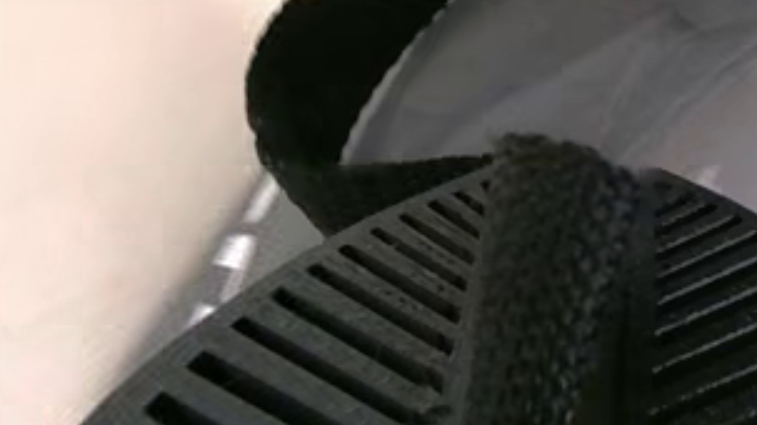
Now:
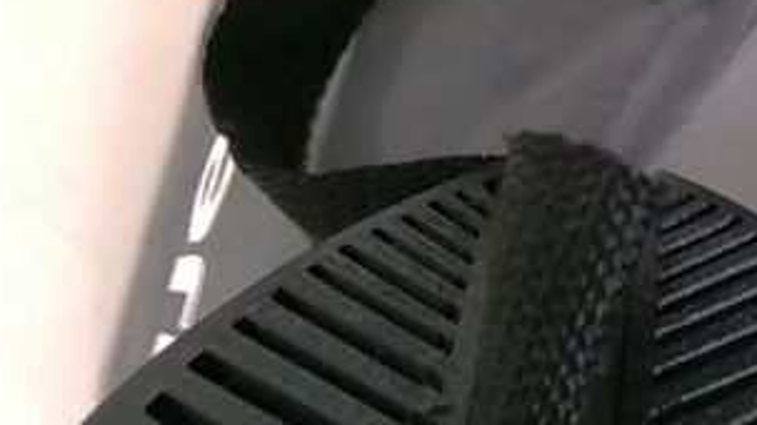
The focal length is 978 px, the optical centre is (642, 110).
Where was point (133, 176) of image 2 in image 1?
[175, 169]
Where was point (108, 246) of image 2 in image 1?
[144, 227]
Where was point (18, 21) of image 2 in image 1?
[99, 22]
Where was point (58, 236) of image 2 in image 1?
[102, 211]
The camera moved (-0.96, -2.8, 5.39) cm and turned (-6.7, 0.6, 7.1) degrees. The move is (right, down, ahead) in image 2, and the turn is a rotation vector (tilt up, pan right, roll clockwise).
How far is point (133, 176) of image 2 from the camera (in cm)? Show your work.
Same point in image 1: (175, 169)
Lens distortion: small
With the camera's turn undone = (175, 169) rotated by (6.7, -0.6, -7.1) degrees = (168, 113)
Disparity in y = 113 - 176 = -63 px
Pixels from centre = 113 - 110 = 3 px
Depth = (focal length * move down - pixels from centre * move ahead) / disparity = (978 * (-2.8) - 3 * 5.39) / (-63) = (-2738.4 - 16.17) / (-63) = -2754.57 / (-63) = 43.7 cm
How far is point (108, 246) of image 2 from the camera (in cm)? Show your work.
Same point in image 1: (144, 227)
Lens distortion: small
With the camera's turn undone = (144, 227) rotated by (6.7, -0.6, -7.1) degrees = (148, 173)
Disparity in y = 173 - 246 = -73 px
Pixels from centre = 173 - 110 = 63 px
Depth = (focal length * move down - pixels from centre * move ahead) / disparity = (978 * (-2.8) - 63 * 5.39) / (-73) = (-2738.4 - 339.57) / (-73) = -3077.97 / (-73) = 42.2 cm
